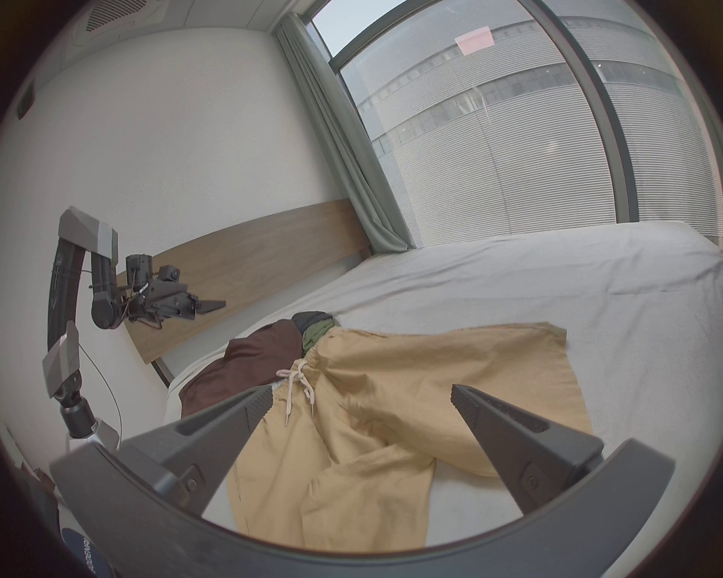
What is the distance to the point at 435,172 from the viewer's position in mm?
1036

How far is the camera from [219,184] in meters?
0.80

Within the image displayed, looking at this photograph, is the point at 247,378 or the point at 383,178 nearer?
the point at 247,378

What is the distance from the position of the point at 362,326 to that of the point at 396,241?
882mm

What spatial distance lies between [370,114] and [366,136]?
26.8 centimetres

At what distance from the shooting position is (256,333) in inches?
21.24

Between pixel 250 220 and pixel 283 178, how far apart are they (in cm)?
37.7

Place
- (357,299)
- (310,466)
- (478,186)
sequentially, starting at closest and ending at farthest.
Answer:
(310,466)
(357,299)
(478,186)

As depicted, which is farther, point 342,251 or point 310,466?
point 342,251

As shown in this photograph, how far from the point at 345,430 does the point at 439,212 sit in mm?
1241

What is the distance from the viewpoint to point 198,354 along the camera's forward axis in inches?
27.46

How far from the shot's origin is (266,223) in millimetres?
948

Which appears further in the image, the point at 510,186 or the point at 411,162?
the point at 411,162

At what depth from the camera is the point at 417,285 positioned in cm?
62.7

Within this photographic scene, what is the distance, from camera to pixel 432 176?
3.485ft

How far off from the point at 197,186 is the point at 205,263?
0.41 m

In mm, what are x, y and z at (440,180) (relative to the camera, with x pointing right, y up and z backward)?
(485, 664, -1042)

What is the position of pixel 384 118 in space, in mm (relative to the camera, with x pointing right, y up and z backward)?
(167, 1167, -1062)

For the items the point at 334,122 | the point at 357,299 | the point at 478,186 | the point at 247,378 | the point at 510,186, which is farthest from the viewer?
the point at 334,122

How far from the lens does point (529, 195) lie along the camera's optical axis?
75.0cm

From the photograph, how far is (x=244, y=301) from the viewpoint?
846 mm

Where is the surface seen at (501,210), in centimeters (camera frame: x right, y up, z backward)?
(77.4, 43.4, -88.1)

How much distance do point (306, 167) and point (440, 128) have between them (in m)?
0.89
